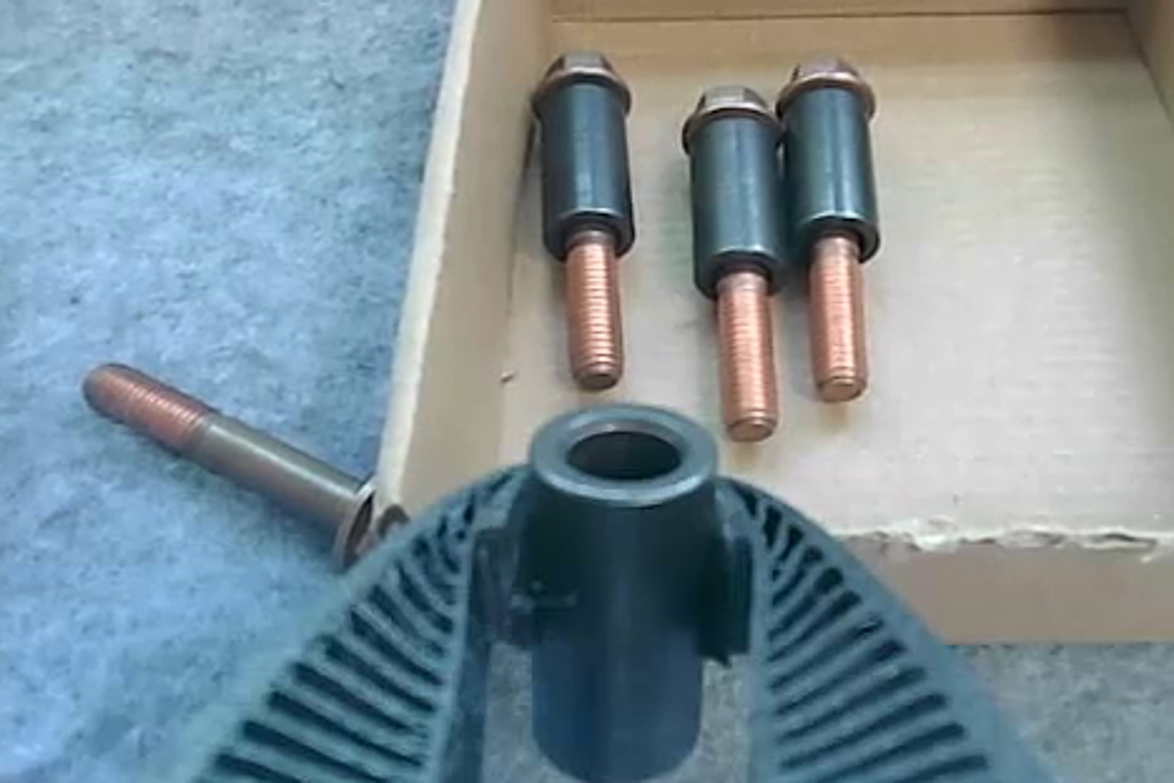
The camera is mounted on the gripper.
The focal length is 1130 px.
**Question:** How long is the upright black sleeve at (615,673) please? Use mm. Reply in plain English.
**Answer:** The longest side of the upright black sleeve at (615,673) is approximately 41 millimetres.

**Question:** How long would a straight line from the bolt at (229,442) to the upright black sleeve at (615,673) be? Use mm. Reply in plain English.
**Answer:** Measured in 3D, the distance from the bolt at (229,442) to the upright black sleeve at (615,673) is 110 millimetres.

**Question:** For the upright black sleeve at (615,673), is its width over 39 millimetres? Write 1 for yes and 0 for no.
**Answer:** 0

